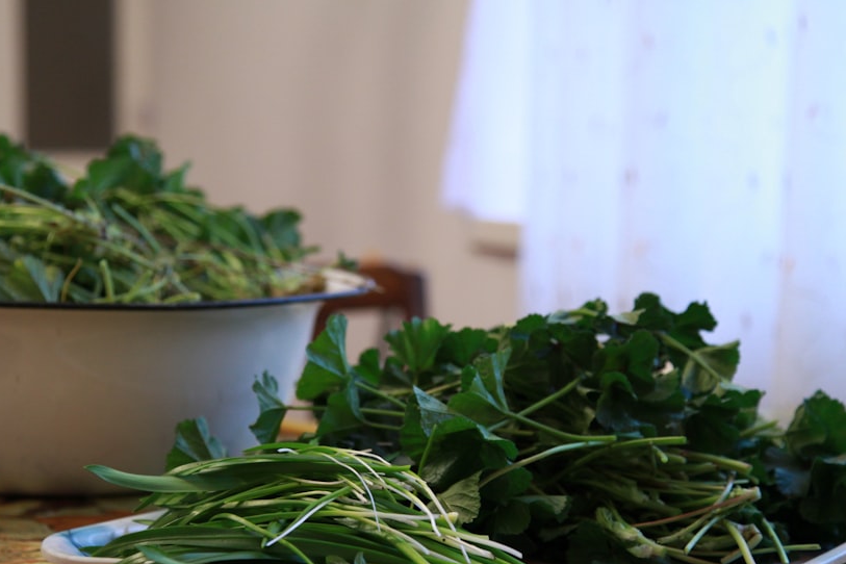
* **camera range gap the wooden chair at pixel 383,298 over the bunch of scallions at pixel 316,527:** 1.27 meters
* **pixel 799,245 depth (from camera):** 1.49 meters
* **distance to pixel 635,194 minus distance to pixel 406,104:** -1.11 meters
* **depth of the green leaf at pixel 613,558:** 0.87 meters
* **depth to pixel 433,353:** 0.96 meters
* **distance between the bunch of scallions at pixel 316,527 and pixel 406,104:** 2.21 meters
